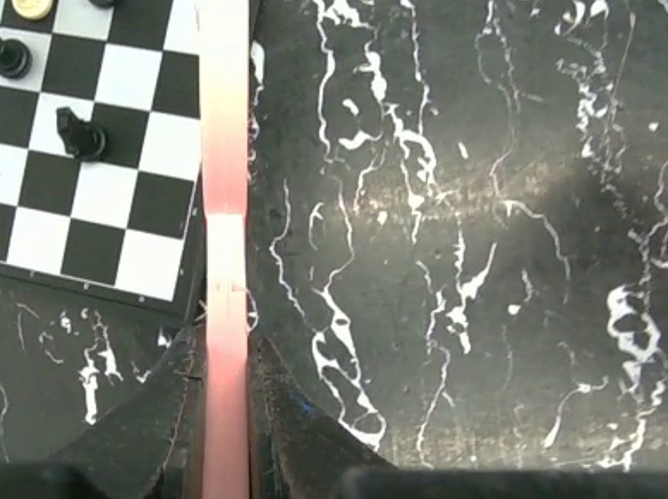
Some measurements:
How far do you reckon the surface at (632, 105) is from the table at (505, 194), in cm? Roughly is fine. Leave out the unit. 8
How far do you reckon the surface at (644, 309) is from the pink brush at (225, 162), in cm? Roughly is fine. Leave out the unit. 33
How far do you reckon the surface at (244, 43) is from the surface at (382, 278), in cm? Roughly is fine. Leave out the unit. 28
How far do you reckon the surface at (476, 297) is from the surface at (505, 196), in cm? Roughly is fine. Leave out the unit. 6
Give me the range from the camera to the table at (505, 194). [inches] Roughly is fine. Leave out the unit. 16
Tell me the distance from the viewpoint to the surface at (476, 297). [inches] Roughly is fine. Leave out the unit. 16
